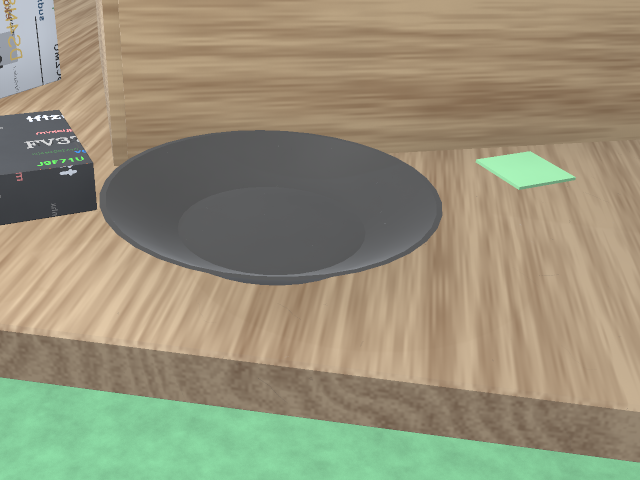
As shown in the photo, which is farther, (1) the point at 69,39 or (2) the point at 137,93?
(1) the point at 69,39

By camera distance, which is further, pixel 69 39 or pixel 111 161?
pixel 69 39

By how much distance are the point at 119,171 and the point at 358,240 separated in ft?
0.439

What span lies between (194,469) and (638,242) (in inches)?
49.08

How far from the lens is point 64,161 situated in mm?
424

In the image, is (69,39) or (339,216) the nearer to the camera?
(339,216)

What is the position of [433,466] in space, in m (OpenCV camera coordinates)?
(0.225, 0.449, 1.576)

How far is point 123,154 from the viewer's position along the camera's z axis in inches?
19.37

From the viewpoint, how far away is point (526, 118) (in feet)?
1.819

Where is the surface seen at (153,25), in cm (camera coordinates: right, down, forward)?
(-9.5, -12.3, 45.6)

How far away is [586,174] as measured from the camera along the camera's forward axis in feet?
1.725

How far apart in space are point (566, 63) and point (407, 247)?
0.243 meters

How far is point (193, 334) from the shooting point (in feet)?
1.130

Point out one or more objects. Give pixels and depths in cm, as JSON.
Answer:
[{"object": "plate", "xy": [270, 206], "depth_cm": 44.8}]

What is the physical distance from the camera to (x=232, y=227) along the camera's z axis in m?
0.424

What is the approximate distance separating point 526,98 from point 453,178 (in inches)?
3.55

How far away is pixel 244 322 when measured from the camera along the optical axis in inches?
13.96

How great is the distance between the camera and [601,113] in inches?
22.42
